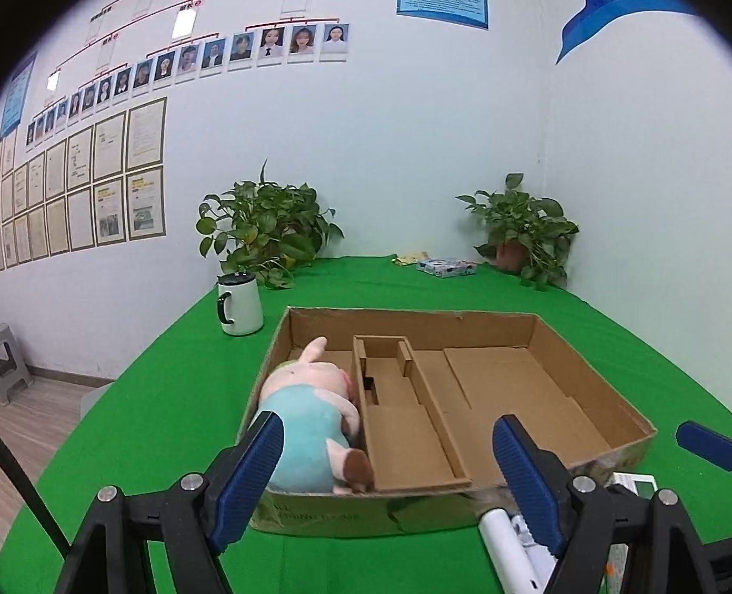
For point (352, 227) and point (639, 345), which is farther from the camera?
point (352, 227)
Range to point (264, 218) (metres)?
0.967 m
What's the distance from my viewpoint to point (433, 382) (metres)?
0.455 m
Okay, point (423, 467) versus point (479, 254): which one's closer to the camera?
point (423, 467)
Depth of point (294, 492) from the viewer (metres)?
0.204 m
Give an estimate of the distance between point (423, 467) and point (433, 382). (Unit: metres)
0.217 m
